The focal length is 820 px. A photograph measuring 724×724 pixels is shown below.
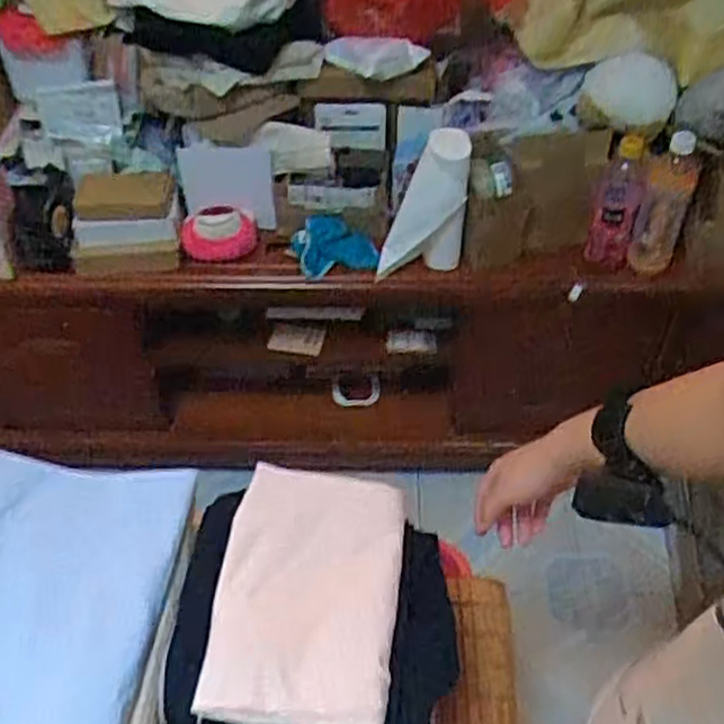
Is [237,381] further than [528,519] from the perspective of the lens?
Yes

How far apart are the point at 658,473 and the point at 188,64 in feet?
3.224

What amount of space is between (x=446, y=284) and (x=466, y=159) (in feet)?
0.747

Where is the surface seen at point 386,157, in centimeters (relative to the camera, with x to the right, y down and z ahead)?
(3.8, -31.8, 127.8)

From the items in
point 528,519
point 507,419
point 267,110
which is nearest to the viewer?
point 528,519

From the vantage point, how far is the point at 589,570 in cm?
152.2

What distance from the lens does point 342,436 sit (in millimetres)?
1675

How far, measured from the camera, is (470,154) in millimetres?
1149

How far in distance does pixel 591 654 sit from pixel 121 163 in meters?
1.088

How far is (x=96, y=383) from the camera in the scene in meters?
1.546

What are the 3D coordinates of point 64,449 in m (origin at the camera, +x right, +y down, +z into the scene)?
(-0.627, 0.185, 1.721)

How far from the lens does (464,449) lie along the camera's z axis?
5.316 feet

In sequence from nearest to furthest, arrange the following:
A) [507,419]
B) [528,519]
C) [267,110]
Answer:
[528,519], [267,110], [507,419]

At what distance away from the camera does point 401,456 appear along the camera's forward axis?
1.700 meters

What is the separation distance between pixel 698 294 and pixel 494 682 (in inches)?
28.51

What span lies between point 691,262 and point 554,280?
0.679ft

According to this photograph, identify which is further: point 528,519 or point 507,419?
point 507,419

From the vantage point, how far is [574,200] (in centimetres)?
130.0

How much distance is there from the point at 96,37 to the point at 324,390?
0.750m

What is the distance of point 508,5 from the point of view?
125.7 centimetres

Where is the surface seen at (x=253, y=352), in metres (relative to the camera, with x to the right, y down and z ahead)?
(-0.200, -0.017, 1.517)

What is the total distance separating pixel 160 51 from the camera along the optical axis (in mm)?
1270

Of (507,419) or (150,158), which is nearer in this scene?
(150,158)
